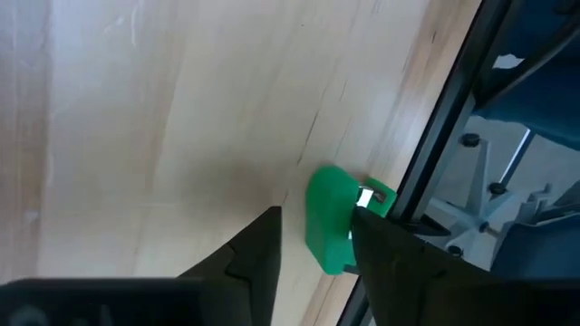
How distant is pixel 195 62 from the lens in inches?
3.42

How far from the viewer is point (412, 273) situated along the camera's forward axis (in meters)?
0.063

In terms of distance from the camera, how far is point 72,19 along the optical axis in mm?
74

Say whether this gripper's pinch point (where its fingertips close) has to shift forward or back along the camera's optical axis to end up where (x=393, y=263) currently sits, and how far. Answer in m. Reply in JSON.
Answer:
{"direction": "back", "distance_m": 0.038}

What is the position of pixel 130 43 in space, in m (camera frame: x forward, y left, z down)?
(0.080, 0.044, -0.033)

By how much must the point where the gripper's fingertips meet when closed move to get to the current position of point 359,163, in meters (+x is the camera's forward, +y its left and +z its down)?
(0.011, -0.018, -0.020)

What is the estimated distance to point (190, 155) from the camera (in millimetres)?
96

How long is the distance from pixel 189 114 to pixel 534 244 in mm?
1109

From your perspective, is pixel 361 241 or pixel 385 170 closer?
pixel 361 241

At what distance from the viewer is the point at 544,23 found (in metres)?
0.112

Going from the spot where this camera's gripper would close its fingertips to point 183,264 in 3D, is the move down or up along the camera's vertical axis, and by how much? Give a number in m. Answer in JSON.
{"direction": "down", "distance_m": 0.018}

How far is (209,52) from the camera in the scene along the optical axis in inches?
3.43

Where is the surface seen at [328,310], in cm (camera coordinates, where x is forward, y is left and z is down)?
(14.8, -1.9, 7.3)

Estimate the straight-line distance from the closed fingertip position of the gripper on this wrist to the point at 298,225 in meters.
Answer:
0.016

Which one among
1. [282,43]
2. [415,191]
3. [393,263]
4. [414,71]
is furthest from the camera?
[415,191]

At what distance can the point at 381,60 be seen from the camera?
0.107 meters

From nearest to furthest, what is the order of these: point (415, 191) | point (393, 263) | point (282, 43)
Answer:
point (393, 263), point (282, 43), point (415, 191)

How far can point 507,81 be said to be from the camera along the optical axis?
0.120 meters

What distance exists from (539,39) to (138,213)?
0.537ft

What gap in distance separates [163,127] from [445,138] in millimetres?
118

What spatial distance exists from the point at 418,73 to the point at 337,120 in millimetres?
38

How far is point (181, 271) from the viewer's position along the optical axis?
111 mm

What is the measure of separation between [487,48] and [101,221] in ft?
0.527

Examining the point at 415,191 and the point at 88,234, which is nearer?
the point at 88,234

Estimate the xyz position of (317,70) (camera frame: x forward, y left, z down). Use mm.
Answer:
(100, -9, -33)

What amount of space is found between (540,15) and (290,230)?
0.129 metres

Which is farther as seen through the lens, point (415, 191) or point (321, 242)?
point (415, 191)
